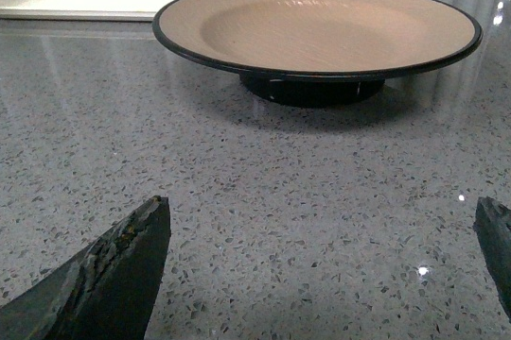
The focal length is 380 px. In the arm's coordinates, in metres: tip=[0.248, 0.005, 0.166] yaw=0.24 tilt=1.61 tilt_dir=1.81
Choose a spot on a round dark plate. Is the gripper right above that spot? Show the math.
Round dark plate: at (317, 25)
Spot straight below the gripper: (312, 324)
Gap right in the image ≈ 0.021 m
Gap up in the image ≈ 0.256 m
Image right, in the arm's axes = (cos(yaw), sin(yaw)) = (cos(0.24), sin(0.24)) = (0.971, 0.238)
Image up, in the arm's axes = (-sin(yaw), cos(yaw)) = (-0.238, 0.971)
Move = gap right × image right + gap up × image up = 0.021 × (0.971, 0.238) + 0.256 × (-0.238, 0.971) = (-0.041, 0.254) m
New position = tip + move = (0.248, 0.005) + (-0.041, 0.254) = (0.207, 0.259) m
Distance to move = √((-0.041)² + 0.254²) = 0.257 m
Lined up (within 0.02 m)? 0.257 ≥ 0.02, so no
